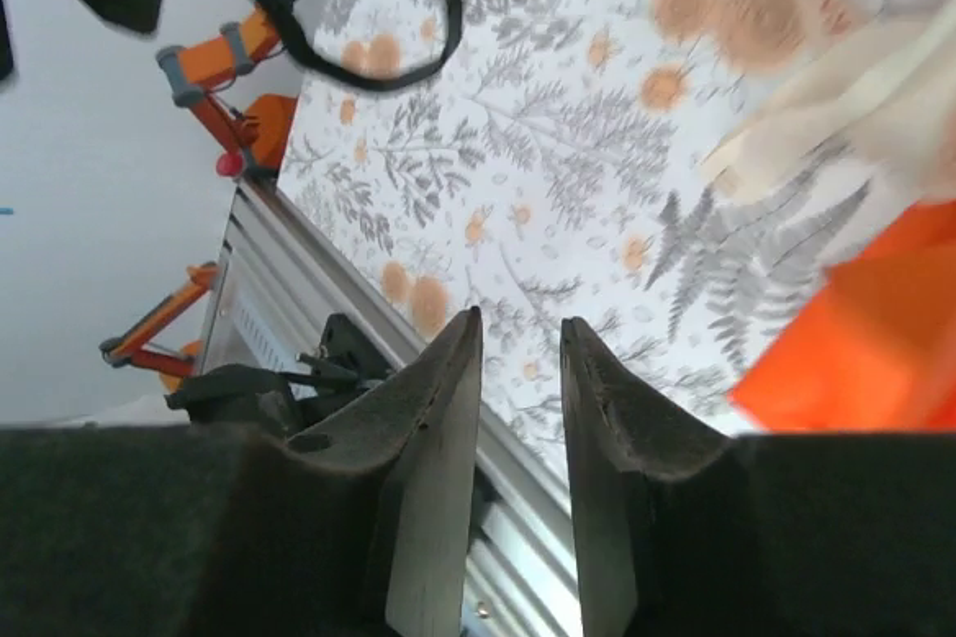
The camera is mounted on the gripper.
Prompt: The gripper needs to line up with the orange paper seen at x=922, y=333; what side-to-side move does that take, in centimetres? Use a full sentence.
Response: Seen from the wrist camera, the orange paper seen at x=922, y=333 is offset from the fingertips by 10.3 centimetres right.

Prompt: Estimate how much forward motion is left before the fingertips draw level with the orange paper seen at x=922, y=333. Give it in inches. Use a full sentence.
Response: Counting only the direction the gripper points, the orange paper seen at x=922, y=333 is ahead of the jaw tips by 0.3 inches.

